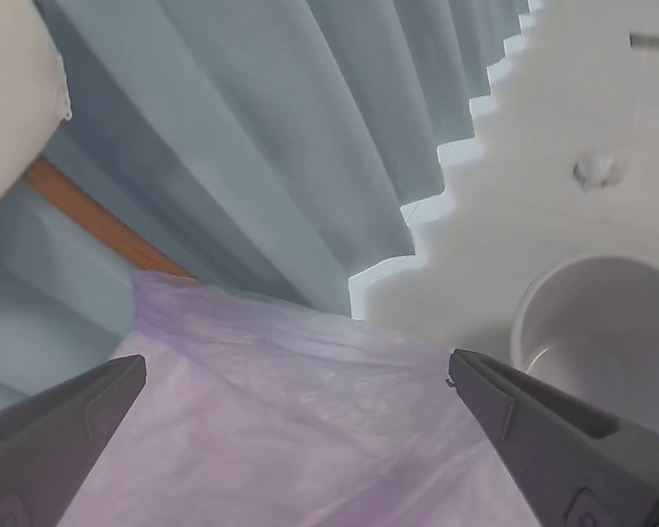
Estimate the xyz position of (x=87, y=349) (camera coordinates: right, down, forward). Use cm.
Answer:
(-31.8, 13.0, 37.4)

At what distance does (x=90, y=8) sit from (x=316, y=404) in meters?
0.33

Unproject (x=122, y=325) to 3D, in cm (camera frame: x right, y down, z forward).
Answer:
(-28.7, 9.8, 41.5)

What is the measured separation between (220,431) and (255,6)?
0.39 metres

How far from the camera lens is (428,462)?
0.444 feet

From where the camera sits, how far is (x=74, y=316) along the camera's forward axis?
362 mm

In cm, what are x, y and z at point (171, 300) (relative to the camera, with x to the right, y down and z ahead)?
(-9.4, 2.5, 18.8)

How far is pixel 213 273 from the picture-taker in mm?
519

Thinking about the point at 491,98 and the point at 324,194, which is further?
the point at 491,98

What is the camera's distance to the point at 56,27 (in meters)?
0.17

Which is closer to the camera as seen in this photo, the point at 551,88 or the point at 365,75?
the point at 365,75

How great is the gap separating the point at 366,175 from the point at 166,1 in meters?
0.37

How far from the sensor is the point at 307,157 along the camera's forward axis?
466mm

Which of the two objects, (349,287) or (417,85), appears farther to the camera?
(349,287)

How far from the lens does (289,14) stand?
29.6 cm

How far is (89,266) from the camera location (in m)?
0.34

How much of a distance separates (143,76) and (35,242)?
0.23 meters

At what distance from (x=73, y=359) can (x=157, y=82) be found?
36.5 cm

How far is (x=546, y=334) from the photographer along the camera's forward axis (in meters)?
0.53

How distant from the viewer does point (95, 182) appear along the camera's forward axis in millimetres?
330

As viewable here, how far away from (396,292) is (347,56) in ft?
1.53

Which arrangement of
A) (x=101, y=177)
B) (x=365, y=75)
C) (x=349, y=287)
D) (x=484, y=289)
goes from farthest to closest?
(x=349, y=287) → (x=484, y=289) → (x=365, y=75) → (x=101, y=177)

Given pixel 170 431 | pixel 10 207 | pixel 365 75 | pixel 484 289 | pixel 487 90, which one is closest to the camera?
pixel 170 431
